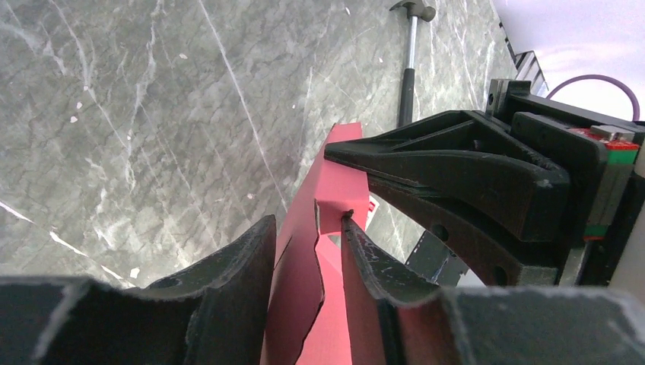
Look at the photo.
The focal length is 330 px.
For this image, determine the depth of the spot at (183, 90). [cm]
About 27.0 centimeters
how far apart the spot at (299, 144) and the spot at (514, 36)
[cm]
About 49.2 centimeters
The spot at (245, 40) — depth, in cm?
About 29.7 centimeters
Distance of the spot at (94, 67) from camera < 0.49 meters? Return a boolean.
True
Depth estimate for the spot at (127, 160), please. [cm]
About 25.0 centimeters
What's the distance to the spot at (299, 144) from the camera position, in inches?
About 13.2 inches
